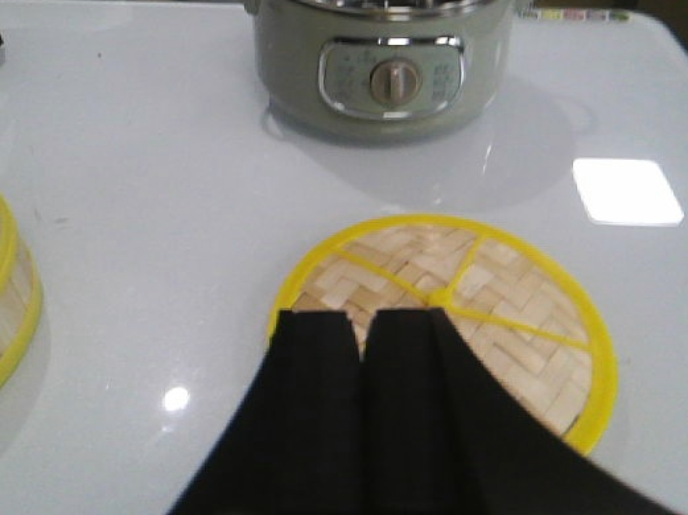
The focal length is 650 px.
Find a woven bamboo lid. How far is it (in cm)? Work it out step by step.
Pixel: (522, 313)
Edges: (316, 247), (615, 372)
Size in pixels = √((615 - 316)² + (372 - 247)²) = 324 px
Physical size ≈ 21.4 cm
Depth = focal length · physical size / size in pixels = 650 · 21.4 / 324 = 42.9 cm
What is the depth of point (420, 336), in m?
0.10
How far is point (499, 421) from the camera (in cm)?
8.1
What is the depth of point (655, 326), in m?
0.46
